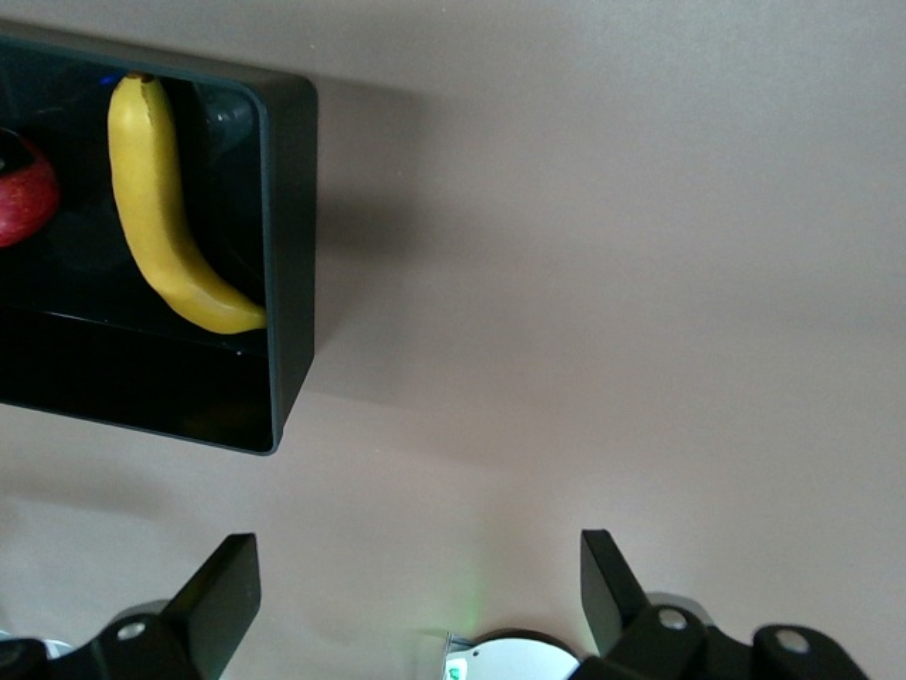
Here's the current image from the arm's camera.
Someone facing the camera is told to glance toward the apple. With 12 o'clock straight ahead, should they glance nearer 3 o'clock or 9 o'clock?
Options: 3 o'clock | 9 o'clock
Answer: 3 o'clock
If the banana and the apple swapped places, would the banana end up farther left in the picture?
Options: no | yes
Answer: yes
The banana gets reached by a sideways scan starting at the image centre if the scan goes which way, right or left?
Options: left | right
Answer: left
